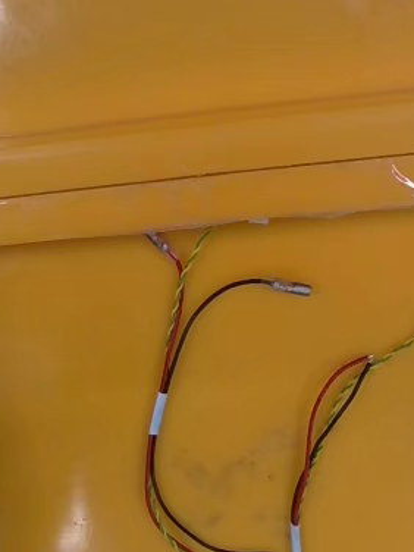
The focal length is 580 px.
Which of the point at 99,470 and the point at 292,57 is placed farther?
the point at 99,470

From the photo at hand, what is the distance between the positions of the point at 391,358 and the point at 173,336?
10.0 cm

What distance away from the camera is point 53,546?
300mm

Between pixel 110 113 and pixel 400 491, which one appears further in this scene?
pixel 400 491

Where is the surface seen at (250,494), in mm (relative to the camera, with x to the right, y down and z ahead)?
(22, 109, 285)

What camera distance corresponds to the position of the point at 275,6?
0.230 m

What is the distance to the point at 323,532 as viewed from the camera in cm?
28.9

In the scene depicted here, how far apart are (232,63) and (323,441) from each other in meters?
0.175

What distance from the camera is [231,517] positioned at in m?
0.289

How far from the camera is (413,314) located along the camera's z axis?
0.259 meters

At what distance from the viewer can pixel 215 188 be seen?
185mm

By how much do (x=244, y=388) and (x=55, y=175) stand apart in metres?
0.137

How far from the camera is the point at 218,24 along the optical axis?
23.3 centimetres

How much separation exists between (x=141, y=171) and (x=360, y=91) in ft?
0.346

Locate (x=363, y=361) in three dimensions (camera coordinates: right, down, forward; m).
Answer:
(0.072, 0.040, 0.265)

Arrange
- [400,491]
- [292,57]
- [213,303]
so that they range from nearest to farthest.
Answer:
[292,57] < [213,303] < [400,491]

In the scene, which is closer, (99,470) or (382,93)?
(382,93)

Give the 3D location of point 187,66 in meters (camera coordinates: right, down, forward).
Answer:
(-0.008, -0.084, 0.237)

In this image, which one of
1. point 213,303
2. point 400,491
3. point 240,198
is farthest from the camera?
point 400,491

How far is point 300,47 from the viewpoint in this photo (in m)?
0.234

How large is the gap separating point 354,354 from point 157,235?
0.342 feet

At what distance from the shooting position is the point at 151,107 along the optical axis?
24.2cm

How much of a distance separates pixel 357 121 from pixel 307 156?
18 millimetres
